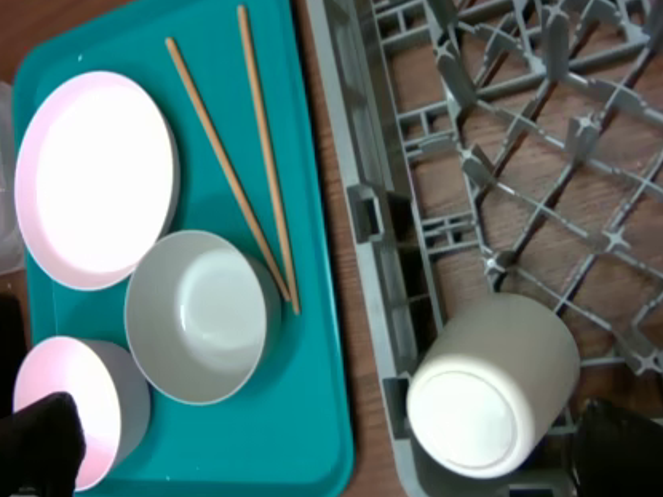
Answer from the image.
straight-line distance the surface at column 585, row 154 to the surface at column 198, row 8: 0.318 m
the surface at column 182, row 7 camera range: 0.424 m
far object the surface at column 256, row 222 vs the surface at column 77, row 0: the surface at column 77, row 0
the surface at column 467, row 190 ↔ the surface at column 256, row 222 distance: 0.156 m
